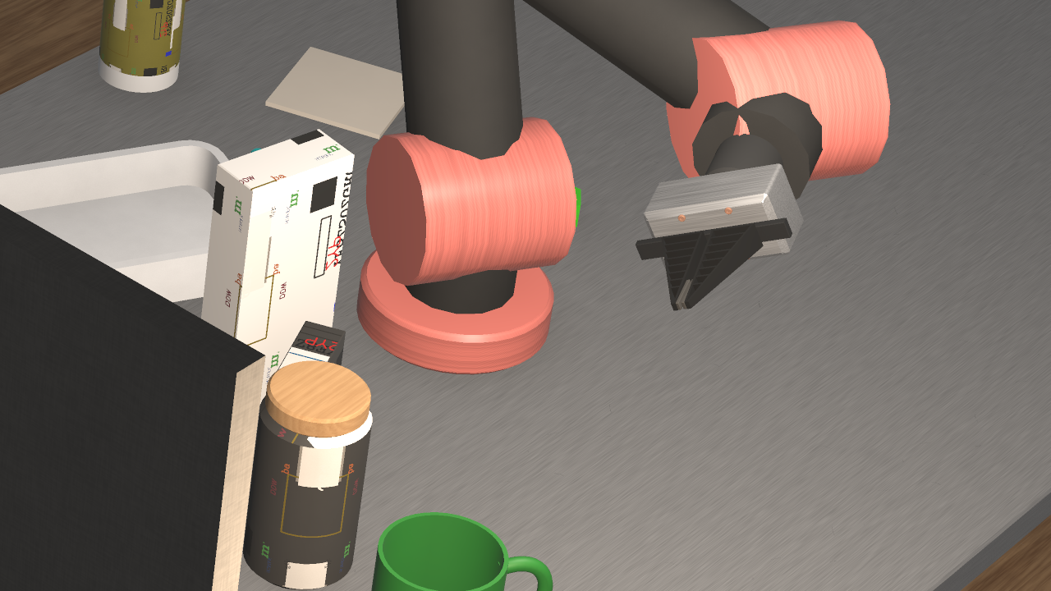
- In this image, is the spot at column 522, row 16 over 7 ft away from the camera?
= yes
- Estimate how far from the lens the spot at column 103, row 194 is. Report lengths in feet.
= 9.5
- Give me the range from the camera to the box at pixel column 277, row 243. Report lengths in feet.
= 8.6
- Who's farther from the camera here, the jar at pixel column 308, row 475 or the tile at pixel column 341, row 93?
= tile
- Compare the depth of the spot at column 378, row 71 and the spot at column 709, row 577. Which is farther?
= spot at column 378, row 71
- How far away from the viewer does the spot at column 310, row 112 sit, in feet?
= 10.0
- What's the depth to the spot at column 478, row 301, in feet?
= 9.1
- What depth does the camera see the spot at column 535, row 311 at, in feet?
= 9.2
